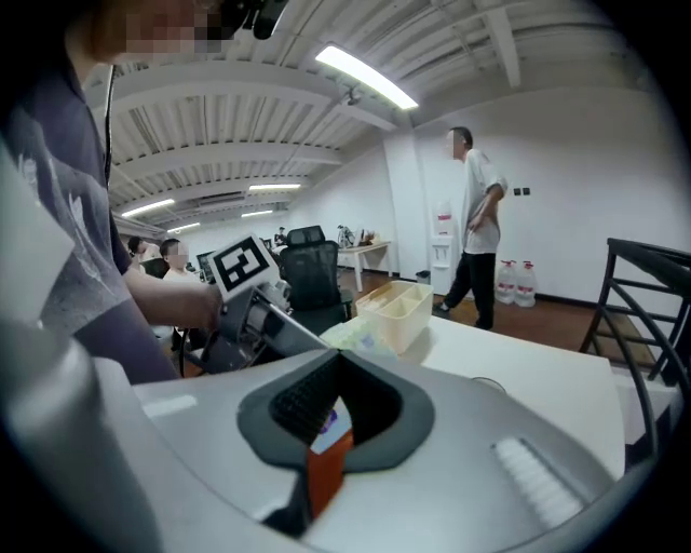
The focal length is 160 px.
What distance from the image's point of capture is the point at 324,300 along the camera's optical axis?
1.291 metres

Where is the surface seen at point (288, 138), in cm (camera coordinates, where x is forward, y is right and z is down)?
(229.8, -98.9, -236.7)

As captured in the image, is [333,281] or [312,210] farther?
[312,210]

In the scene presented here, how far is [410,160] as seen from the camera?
2038 millimetres

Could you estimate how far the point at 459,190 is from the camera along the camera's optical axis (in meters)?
1.807

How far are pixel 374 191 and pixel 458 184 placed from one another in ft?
4.984

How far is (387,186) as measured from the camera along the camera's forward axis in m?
2.652

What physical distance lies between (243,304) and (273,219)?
5.660 metres

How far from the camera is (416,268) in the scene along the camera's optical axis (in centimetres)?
256.7

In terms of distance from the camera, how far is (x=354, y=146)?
9.234 feet

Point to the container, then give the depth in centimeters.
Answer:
(395, 309), 49.4 centimeters

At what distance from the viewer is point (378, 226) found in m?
3.058

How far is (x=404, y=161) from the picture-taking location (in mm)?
2122

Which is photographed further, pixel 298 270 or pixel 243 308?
pixel 298 270

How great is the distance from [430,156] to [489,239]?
1.815 m

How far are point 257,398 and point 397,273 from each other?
310.2 centimetres

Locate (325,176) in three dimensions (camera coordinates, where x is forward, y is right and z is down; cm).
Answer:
(369.6, -48.9, -241.4)
